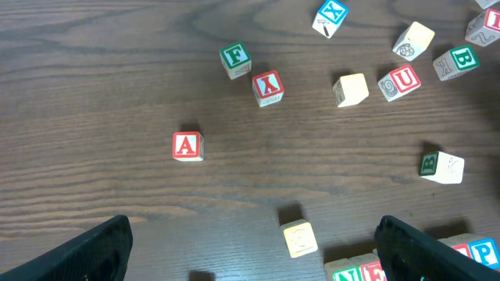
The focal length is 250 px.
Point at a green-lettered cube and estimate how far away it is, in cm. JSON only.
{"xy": [235, 55], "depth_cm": 31.1}
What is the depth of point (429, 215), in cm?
30.6
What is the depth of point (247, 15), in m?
0.357
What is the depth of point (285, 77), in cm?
33.9
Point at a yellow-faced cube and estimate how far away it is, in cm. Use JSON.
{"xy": [298, 229], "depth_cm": 27.2}
